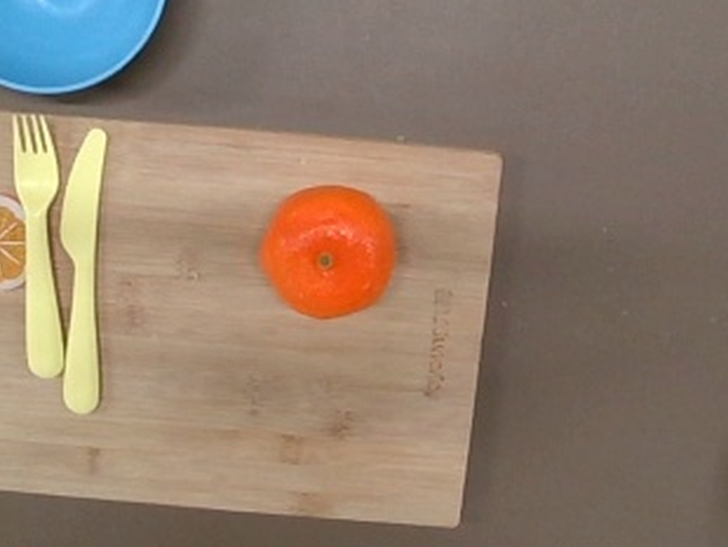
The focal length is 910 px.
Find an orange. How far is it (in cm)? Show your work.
Position in the image: (329, 238)
Opposite edges: (261, 252), (395, 252)
Apparent size = 395 - 261 = 134 px
True size ≈ 7.2 cm
Distance from the camera = focal length · true size / apparent size = 910 · 7.2 / 134 = 48.9 cm
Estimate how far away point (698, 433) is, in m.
0.576
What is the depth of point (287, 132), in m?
0.530
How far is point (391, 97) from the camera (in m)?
0.538
